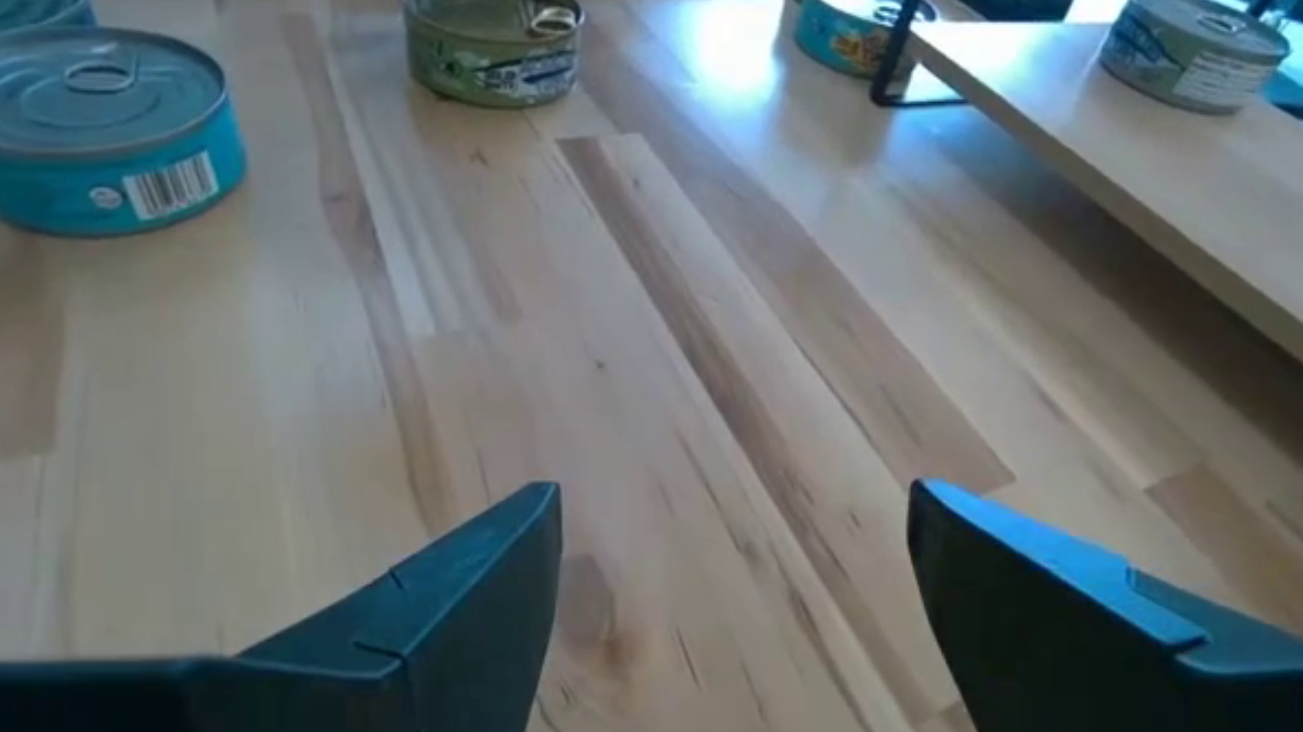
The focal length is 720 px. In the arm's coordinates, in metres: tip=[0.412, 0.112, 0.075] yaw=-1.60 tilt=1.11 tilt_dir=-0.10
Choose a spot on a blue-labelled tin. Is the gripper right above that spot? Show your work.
Blue-labelled tin: pixel (102, 122)
Spot straight below the gripper: (670, 704)
Offset right in the picture ≈ -0.197 m
Offset up in the picture ≈ 0.160 m
Picture right, in the arm's axes = (cos(yaw), sin(yaw)) = (cos(-1.60), sin(-1.60)) = (-0.029, -1.000)
Picture up, in the arm's axes = (-sin(yaw), cos(yaw)) = (1.000, -0.029)
Move = offset right × picture right + offset up × picture up = -0.197 × (-0.029, -1.000) + 0.160 × (1.000, -0.029) = (0.166, 0.192) m
Target = tip + move = (0.412, 0.112) + (0.166, 0.192) = (0.578, 0.304) m
Length of the move = √(0.166² + 0.192²) = 0.254 m
Lined up (within 0.02 m)? 0.254 ≥ 0.02, so no
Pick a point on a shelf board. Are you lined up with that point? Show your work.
Shelf board: pixel (1149, 166)
Spot straight below the gripper: (670, 704)
Offset right in the picture ≈ 0.214 m
Offset up in the picture ≈ 0.237 m
Picture right, in the arm's axes = (cos(yaw), sin(yaw)) = (cos(-1.60), sin(-1.60)) = (-0.029, -1.000)
Picture up, in the arm's axes = (-sin(yaw), cos(yaw)) = (1.000, -0.029)
Move = offset right × picture right + offset up × picture up = 0.214 × (-0.029, -1.000) + 0.237 × (1.000, -0.029) = (0.231, -0.221) m
Target = tip + move = (0.412, 0.112) + (0.231, -0.221) = (0.643, -0.109) m
Length of the move = √(0.231² + (-0.221)²) = 0.320 m
Lined up (within 0.02 m)? 0.320 ≥ 0.02, so no
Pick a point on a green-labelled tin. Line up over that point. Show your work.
Green-labelled tin: pixel (494, 45)
Spot straight below the gripper: (670, 704)
Offset right in the picture ≈ -0.089 m
Offset up in the picture ≈ 0.271 m
Picture right, in the arm's axes = (cos(yaw), sin(yaw)) = (cos(-1.60), sin(-1.60)) = (-0.029, -1.000)
Picture up, in the arm's axes = (-sin(yaw), cos(yaw)) = (1.000, -0.029)
Move = offset right × picture right + offset up × picture up = -0.089 × (-0.029, -1.000) + 0.271 × (1.000, -0.029) = (0.274, 0.081) m
Target = tip + move = (0.412, 0.112) + (0.274, 0.081) = (0.686, 0.193) m
Length of the move = √(0.274² + 0.081²) = 0.286 m
Already lined up (within 0.02 m)? 0.286 ≥ 0.02, so no
